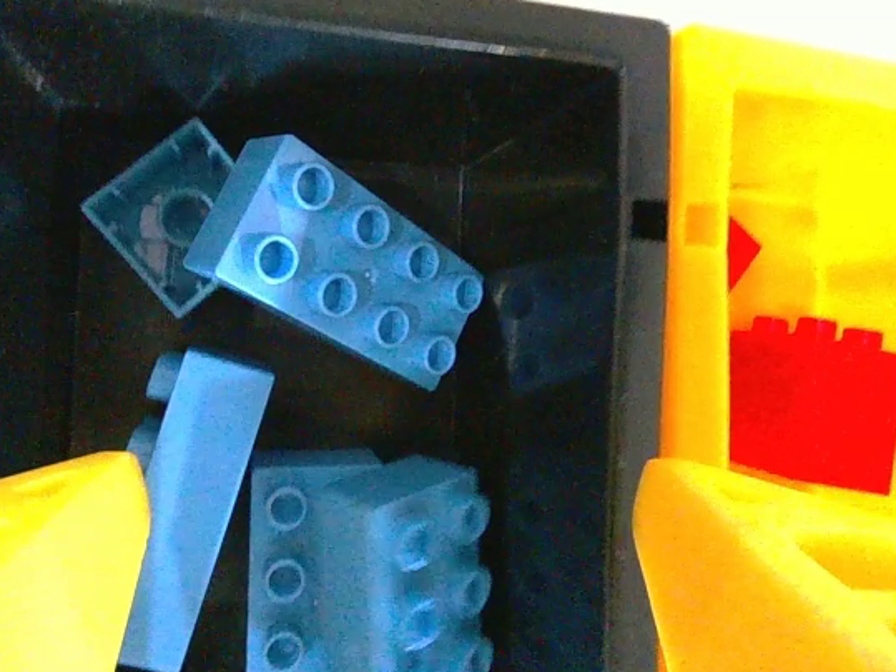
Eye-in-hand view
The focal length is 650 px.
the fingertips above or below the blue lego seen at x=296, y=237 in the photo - below
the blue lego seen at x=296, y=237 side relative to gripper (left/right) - left
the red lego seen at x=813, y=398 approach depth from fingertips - 6.6 centimetres
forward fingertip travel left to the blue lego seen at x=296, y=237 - 5.0 centimetres
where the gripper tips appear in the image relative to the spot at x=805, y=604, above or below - above
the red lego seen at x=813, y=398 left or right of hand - right
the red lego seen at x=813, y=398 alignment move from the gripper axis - right by 11.0 centimetres, then down by 3.5 centimetres
